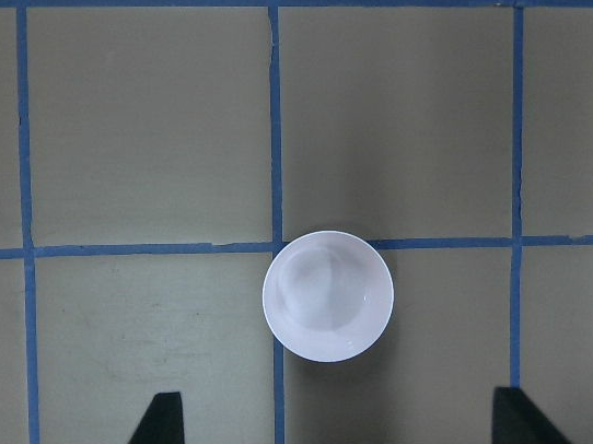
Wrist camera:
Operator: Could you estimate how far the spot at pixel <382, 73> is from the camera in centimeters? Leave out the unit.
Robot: 49.6
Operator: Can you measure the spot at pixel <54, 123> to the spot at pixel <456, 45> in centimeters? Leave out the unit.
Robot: 39.8
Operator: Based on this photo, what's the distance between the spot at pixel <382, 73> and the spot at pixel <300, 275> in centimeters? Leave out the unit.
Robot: 21.3
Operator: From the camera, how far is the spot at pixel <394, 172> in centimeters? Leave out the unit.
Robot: 50.1
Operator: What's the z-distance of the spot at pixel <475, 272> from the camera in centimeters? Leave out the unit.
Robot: 50.8
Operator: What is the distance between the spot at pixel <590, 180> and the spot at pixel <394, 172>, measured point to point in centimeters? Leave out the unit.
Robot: 19.9
